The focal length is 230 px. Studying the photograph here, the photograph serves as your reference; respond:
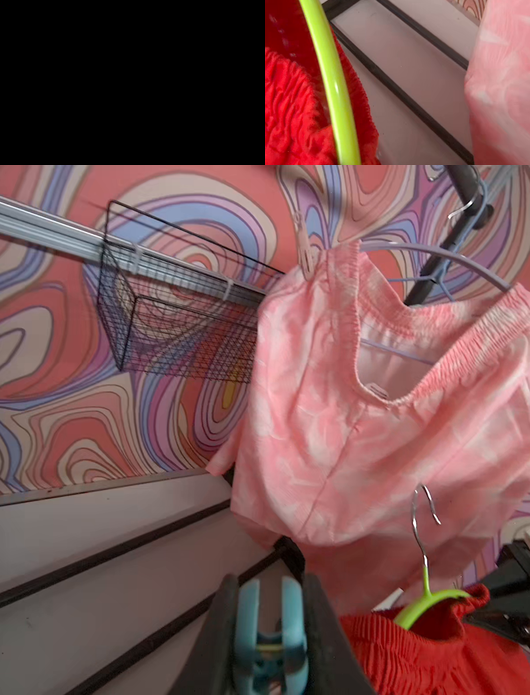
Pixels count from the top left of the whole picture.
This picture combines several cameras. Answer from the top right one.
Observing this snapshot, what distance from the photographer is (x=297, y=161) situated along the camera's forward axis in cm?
10.2

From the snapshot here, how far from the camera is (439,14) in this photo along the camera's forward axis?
664 mm

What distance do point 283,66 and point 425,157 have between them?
0.416m

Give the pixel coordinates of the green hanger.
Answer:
[321, 31]

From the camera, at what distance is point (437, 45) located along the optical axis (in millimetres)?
585

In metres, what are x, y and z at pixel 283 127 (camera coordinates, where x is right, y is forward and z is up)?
(-0.051, 0.097, -0.019)

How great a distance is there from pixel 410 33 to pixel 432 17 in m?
0.088

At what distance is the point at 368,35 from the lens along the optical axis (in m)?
0.591

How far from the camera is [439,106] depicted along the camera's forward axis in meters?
0.528

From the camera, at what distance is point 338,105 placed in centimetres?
8.6

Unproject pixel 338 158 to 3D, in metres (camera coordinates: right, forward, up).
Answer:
(-0.022, 0.083, -0.025)

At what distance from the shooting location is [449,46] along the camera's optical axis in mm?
615

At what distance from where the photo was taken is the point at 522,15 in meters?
0.259

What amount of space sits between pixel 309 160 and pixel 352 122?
25 mm

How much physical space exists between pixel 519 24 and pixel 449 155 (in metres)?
0.292
